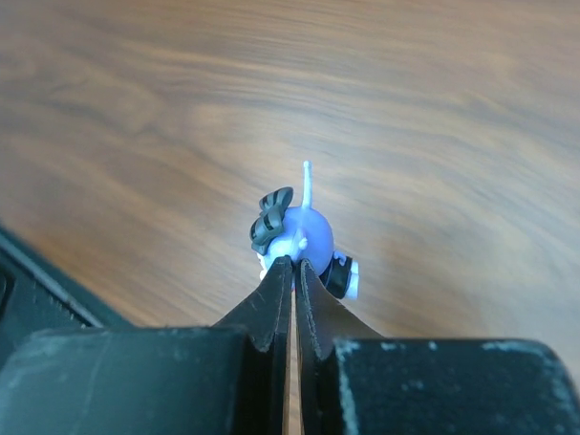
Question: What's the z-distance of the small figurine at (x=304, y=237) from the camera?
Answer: Roughly 14.7 centimetres

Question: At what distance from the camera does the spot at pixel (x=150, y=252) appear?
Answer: Roughly 32.2 centimetres

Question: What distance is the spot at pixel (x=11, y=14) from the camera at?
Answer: Roughly 45.5 centimetres

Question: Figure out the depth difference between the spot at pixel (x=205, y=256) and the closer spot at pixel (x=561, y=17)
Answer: Roughly 8.5 centimetres

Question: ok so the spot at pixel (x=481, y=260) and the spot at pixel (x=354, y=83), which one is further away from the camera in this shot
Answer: The spot at pixel (x=354, y=83)

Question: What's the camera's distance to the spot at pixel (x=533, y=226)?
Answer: Roughly 20.7 centimetres

